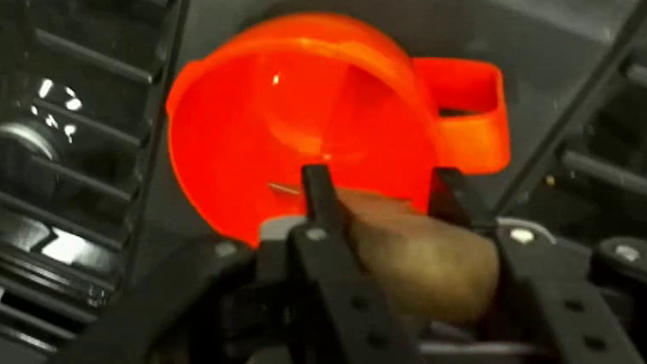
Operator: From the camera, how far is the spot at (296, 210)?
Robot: 13.8 inches
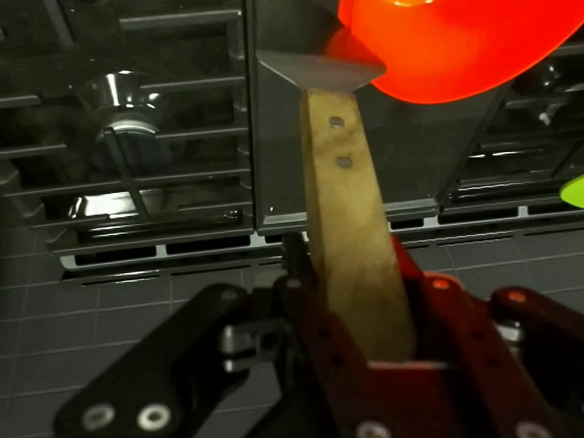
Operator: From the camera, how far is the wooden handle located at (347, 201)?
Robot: 6.6 inches
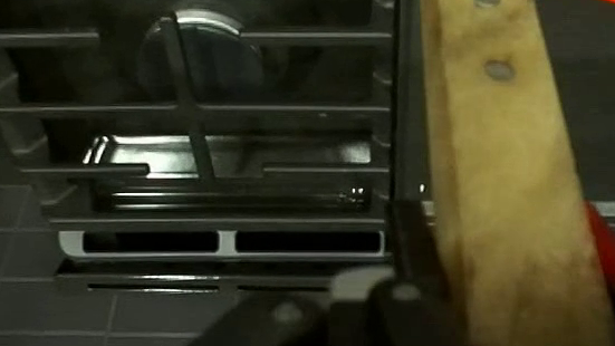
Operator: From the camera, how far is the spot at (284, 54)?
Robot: 18.6 inches
